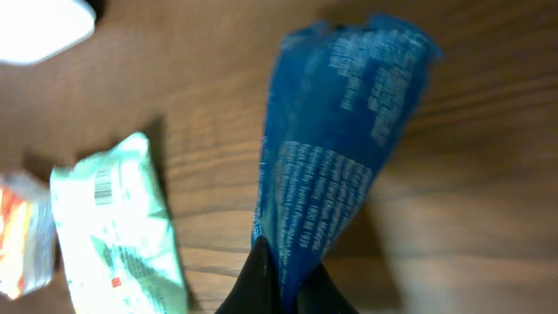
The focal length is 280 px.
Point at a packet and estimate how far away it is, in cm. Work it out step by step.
Pixel: (109, 208)
Edges: (60, 244), (170, 220)
Size in pixels = sqrt((170 - 60)^2 + (244 - 220)^2) = 113 px
Actual size: about 6.7 cm
Distance from the camera = focal length * actual size / size in pixels = 280 * 6.7 / 113 = 16.6 cm
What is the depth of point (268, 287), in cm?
6.4
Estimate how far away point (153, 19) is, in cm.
17.3
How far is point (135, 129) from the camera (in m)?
0.184
